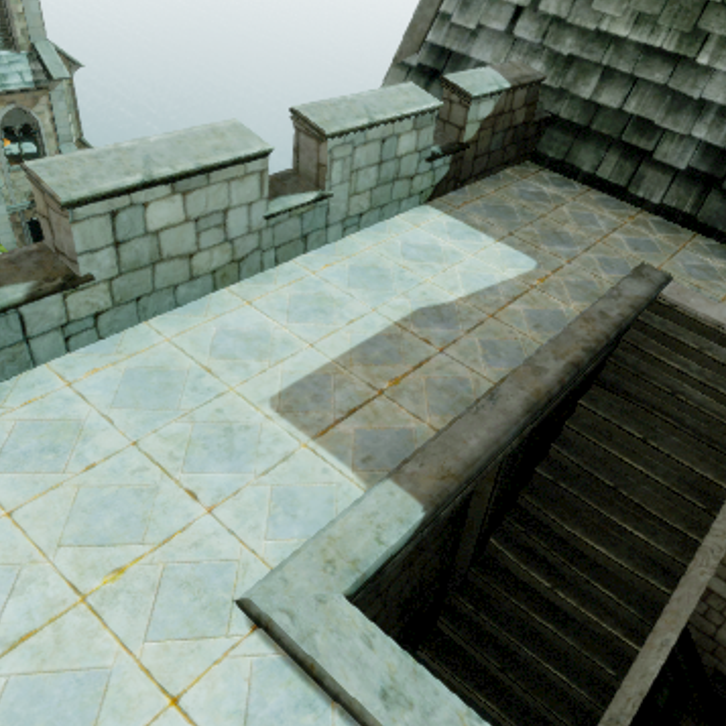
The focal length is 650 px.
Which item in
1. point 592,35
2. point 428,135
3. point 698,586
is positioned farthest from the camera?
point 592,35

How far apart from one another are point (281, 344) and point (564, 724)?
18.4 ft

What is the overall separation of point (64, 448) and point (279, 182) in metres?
4.19

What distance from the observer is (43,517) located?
561cm

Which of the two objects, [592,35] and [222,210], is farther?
[592,35]

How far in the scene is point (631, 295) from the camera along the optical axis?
872 cm

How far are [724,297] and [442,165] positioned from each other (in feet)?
15.9

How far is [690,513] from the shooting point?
26.6 feet

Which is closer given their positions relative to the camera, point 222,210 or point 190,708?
point 190,708

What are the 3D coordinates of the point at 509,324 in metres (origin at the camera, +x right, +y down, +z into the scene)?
(1.89, -0.51, 8.10)

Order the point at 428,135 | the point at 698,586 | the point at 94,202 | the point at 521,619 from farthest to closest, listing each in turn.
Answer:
the point at 428,135 > the point at 521,619 > the point at 698,586 > the point at 94,202

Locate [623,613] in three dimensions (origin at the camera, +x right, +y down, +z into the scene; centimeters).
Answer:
(328, 312, 796)

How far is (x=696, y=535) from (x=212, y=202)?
7.08 metres

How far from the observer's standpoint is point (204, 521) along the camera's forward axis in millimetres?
5648

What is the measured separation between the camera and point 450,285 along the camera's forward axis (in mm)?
8674

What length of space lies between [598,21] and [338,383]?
956 cm

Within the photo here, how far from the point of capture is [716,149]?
1054 centimetres

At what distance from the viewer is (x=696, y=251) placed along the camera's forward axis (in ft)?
33.2

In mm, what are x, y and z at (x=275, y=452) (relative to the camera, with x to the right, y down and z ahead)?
(-768, 808, 6256)

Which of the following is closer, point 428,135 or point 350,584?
point 350,584

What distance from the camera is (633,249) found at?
9972mm

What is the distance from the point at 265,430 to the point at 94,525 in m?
1.61

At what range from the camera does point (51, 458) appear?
606 centimetres
